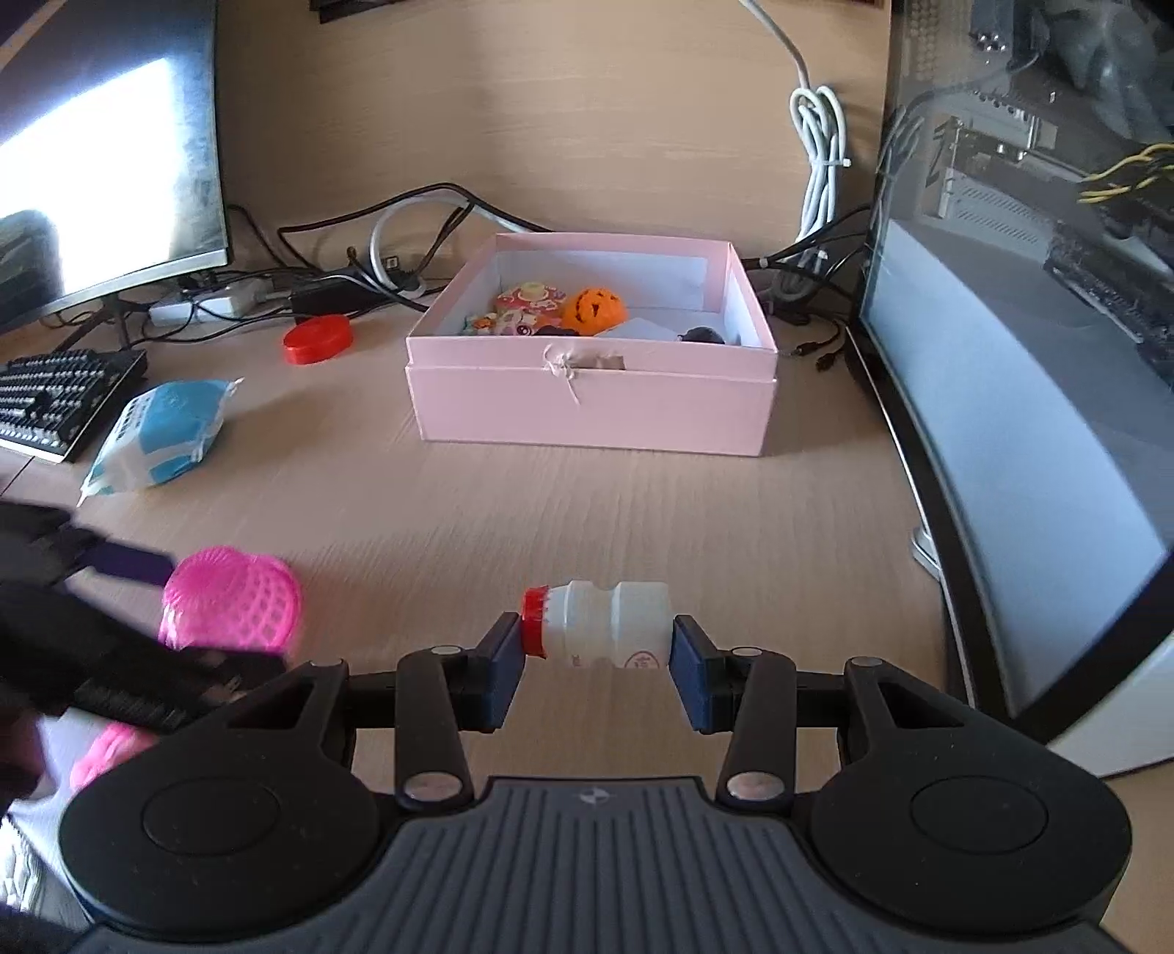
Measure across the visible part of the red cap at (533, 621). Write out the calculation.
Real span ≈ 1.7 cm
Opposite edges: (532, 655), (535, 588)
Span in pixels = √((535 - 532)² + (655 - 588)²) = 67 px
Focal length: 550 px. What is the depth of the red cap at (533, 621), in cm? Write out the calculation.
Depth = focal length · real span / span in pixels = 550 · 1.7 / 67 = 14.0 cm
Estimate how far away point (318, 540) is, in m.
0.258
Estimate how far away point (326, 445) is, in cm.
31.5
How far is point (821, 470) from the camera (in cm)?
29.4
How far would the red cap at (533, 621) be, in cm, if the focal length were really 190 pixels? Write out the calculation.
Depth = focal length · real span / span in pixels = 190 · 1.7 / 67 = 4.8 cm
